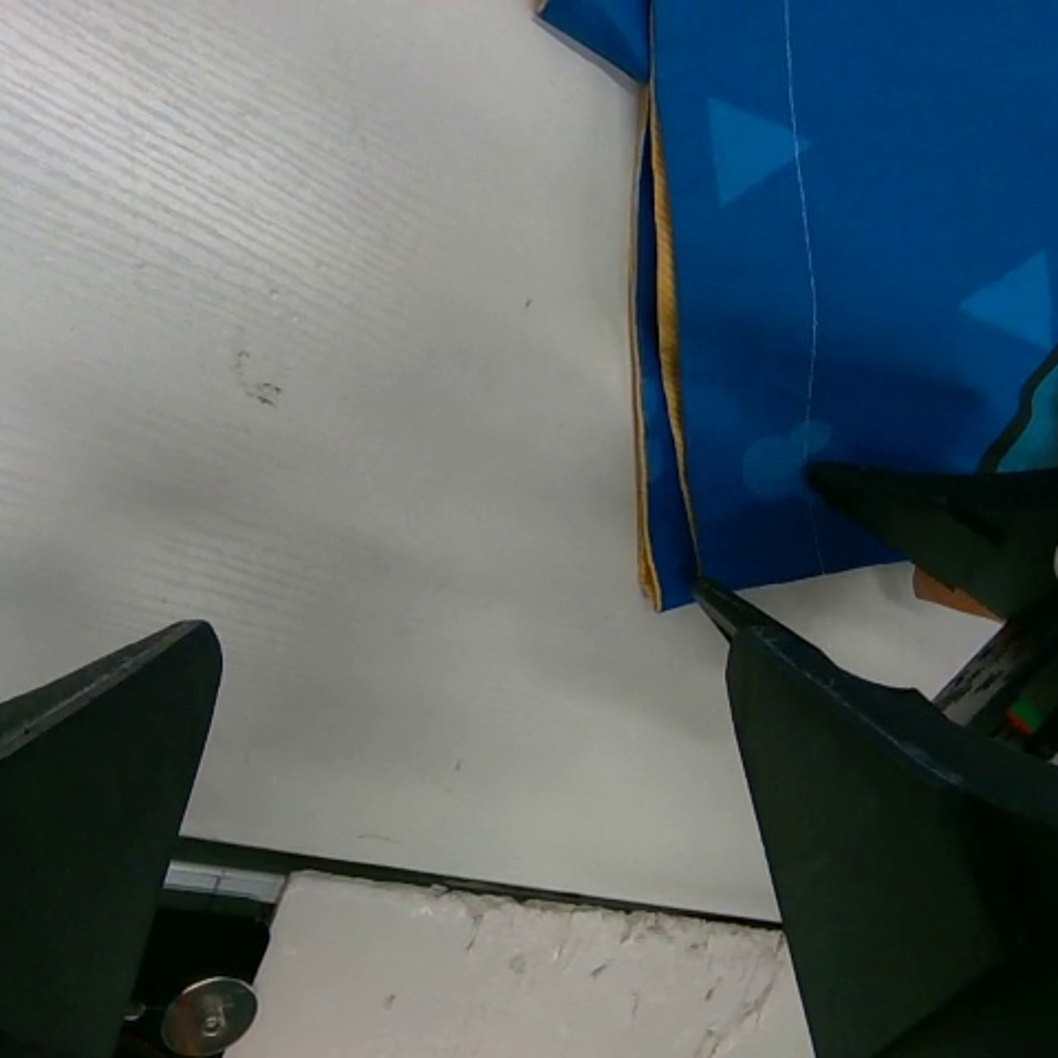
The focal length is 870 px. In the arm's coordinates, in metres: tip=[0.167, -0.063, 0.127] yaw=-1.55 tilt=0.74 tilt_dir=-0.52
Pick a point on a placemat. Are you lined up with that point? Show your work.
Placemat: pixel (867, 287)
Going straight down, the gripper lands at: (316, 504)
Offset right in the picture ≈ 0.173 m
Offset up in the picture ≈ 0.061 m
Picture right, in the arm's axes = (cos(yaw), sin(yaw)) = (cos(-1.55), sin(-1.55)) = (0.021, -1.000)
Picture up, in the arm's axes = (-sin(yaw), cos(yaw)) = (1.000, 0.021)
Move = offset right * picture right + offset up * picture up = 0.173 * (0.021, -1.000) + 0.061 * (1.000, 0.021) = (0.065, -0.172) m
Goal = tip + move = (0.167, -0.063) + (0.065, -0.172) = (0.232, -0.235) m
Distance to move = sqrt(0.065^2 + (-0.172)^2) = 0.184 m
Lined up (within 0.02 m)? 0.184 >= 0.02, so no
